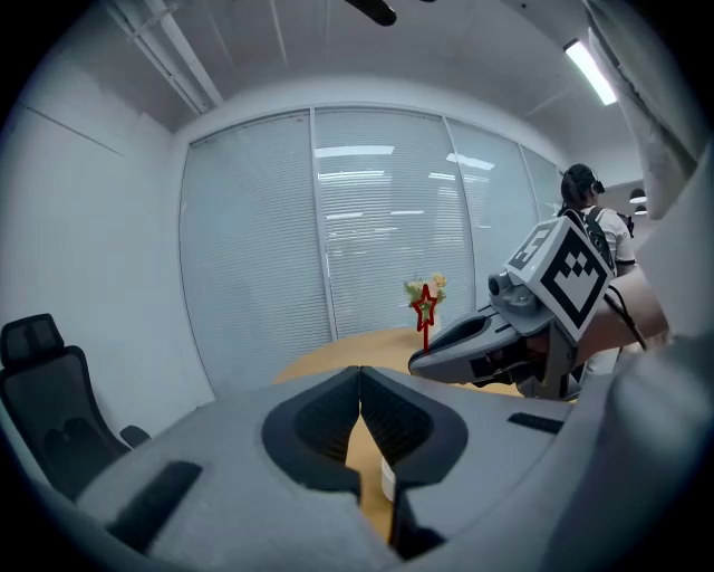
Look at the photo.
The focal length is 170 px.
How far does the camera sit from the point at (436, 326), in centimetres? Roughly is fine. Somewhere near 66 cm.
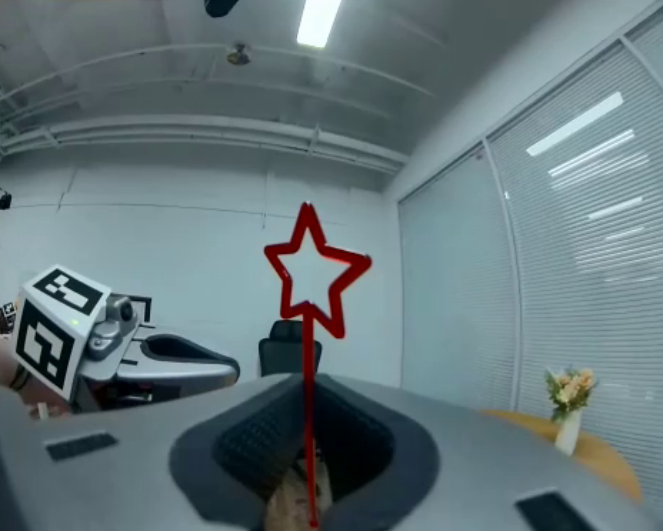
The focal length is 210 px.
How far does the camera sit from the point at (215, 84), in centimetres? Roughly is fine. Somewhere near 185 cm.
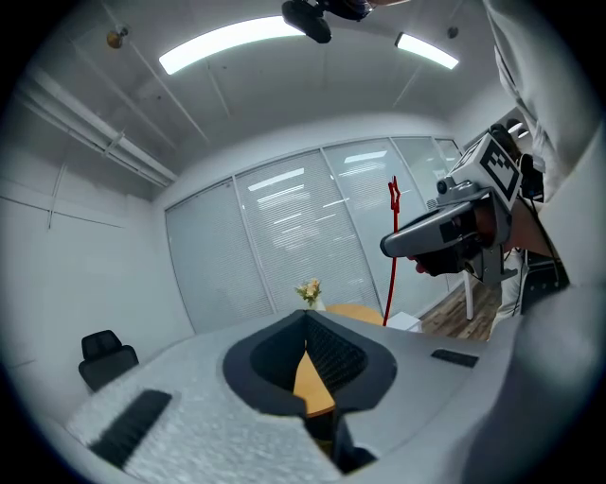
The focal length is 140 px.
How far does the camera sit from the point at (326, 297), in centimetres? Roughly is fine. Somewhere near 142 cm.
